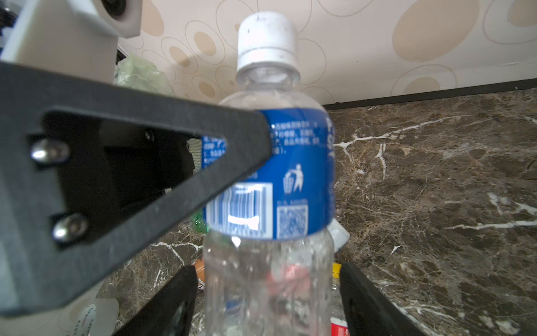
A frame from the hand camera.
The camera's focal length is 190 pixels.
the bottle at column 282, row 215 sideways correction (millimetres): 5 right
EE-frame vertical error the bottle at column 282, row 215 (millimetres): 44 up
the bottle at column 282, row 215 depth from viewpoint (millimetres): 67
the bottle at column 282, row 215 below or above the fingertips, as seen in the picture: above
